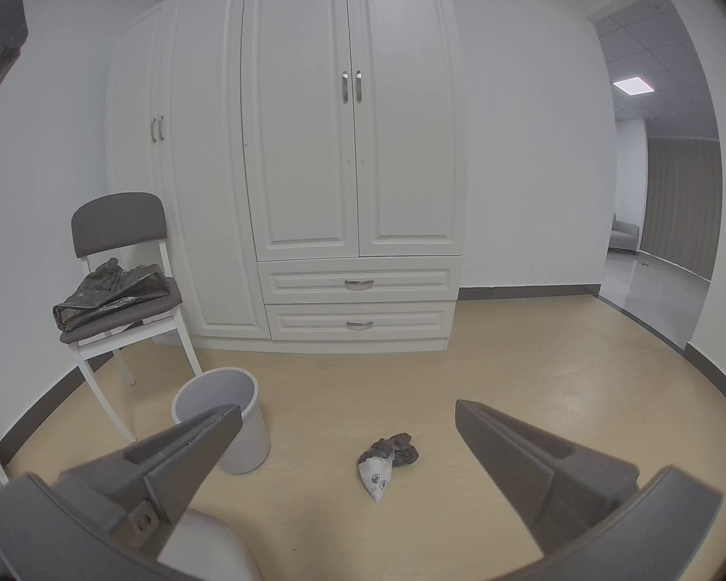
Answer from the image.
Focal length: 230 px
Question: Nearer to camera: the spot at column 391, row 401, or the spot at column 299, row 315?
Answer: Closer: the spot at column 391, row 401

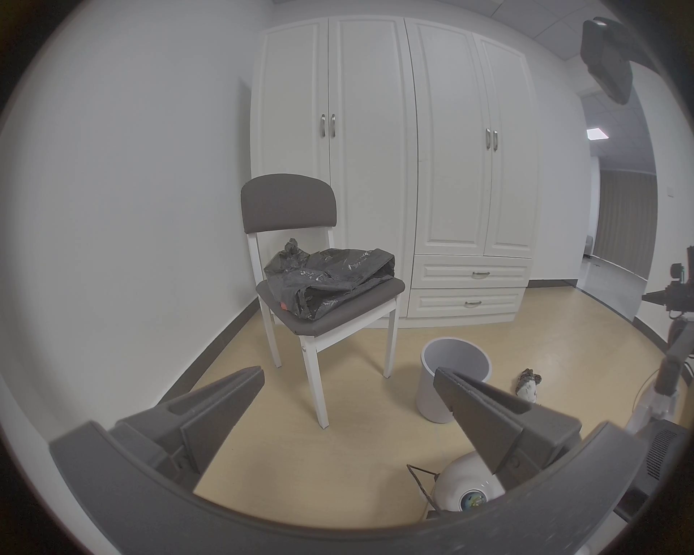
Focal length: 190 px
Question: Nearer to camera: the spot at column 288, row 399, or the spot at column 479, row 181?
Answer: Closer: the spot at column 288, row 399

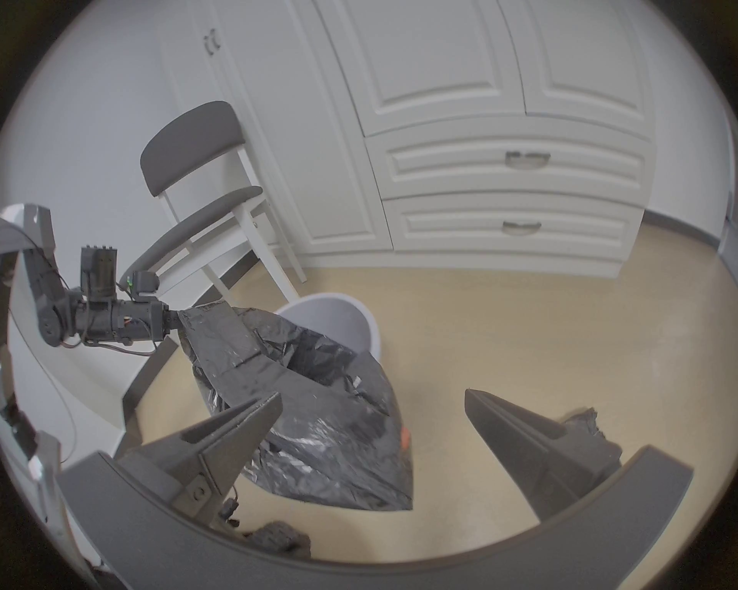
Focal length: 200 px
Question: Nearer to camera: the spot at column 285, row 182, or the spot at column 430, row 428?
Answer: Closer: the spot at column 430, row 428

